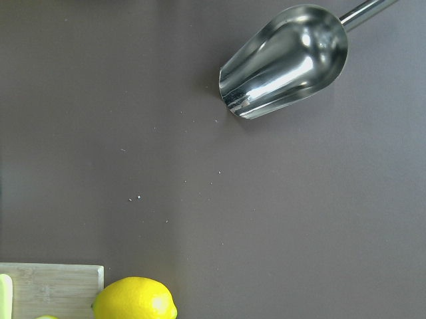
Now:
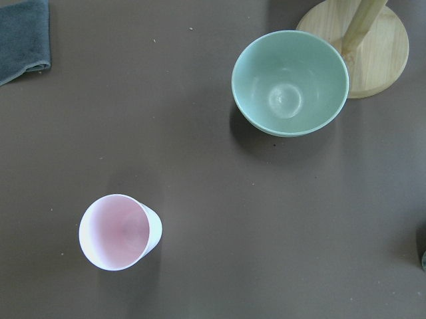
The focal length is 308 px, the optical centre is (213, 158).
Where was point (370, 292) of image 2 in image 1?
[173, 120]
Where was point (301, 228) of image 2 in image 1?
[112, 64]
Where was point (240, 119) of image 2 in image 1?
out of view
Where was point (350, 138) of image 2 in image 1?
out of view
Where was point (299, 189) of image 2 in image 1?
[112, 25]
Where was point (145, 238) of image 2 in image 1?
out of view
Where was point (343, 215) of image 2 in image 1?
[154, 50]
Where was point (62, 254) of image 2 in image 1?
out of view
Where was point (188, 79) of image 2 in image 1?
out of view
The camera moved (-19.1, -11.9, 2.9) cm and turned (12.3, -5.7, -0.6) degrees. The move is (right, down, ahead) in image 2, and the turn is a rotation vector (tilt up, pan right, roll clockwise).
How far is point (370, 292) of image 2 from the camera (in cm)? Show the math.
Match in image 1: (173, 120)
Lens distortion: small
With the camera's turn undone = (173, 120) rotated by (-12.3, 5.7, 0.6) degrees = (204, 186)
Parallax in x = 204 - 370 = -166 px
Pixels from centre = 204 - 213 = -9 px
Depth = (focal length · move right - pixels from centre · move ahead) / parallax = (308 · (-19.1) - (-9) · 2.9) / (-166) = (-5882.8 - (-26.1)) / (-166) = -5856.7 / (-166) = 35.3 cm
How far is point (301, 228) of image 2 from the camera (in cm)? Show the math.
Match in image 1: (112, 64)
Lens distortion: small
With the camera's turn undone = (112, 64) rotated by (-12.3, 5.7, 0.6) degrees = (149, 134)
Parallax in x = 149 - 301 = -152 px
Pixels from centre = 149 - 213 = -64 px
Depth = (focal length · move right - pixels from centre · move ahead) / parallax = (308 · (-19.1) - (-64) · 2.9) / (-152) = (-5882.8 - (-185.6)) / (-152) = -5697.2 / (-152) = 37.5 cm
